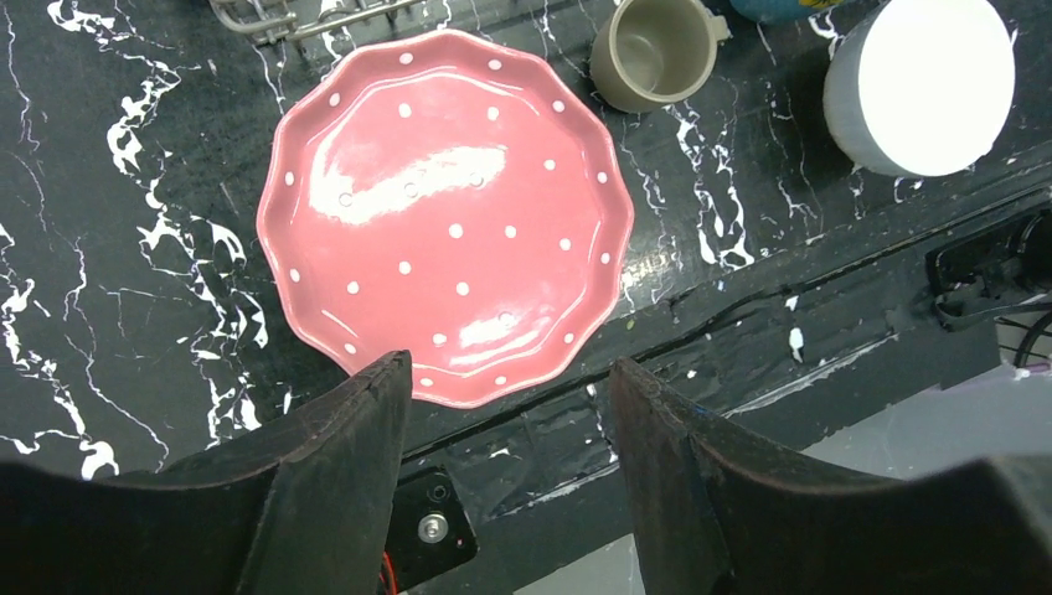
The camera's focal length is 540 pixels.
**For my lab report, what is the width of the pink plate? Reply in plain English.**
The real width of the pink plate is roughly 19.1 centimeters.

